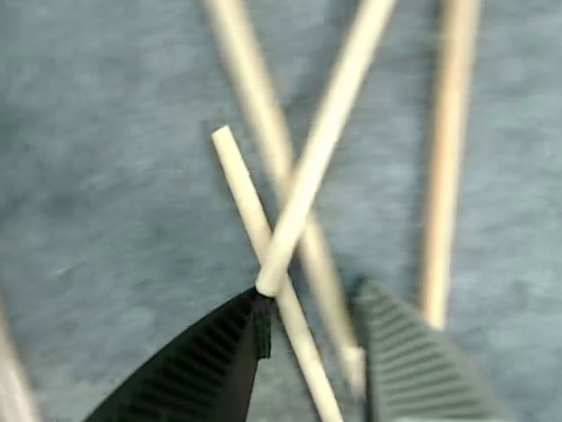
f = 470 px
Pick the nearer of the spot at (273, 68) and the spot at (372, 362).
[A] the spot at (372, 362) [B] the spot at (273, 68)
[A] the spot at (372, 362)
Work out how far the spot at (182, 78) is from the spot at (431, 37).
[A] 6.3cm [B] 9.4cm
[A] 6.3cm
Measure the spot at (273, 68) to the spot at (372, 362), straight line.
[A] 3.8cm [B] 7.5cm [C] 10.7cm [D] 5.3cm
[B] 7.5cm
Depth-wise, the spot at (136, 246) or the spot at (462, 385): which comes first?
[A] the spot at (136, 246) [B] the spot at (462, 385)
[B] the spot at (462, 385)
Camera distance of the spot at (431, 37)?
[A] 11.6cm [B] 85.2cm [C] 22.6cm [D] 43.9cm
[A] 11.6cm
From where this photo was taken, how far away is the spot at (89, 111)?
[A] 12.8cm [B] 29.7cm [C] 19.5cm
[A] 12.8cm
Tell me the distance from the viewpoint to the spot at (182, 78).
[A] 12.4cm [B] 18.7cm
[A] 12.4cm
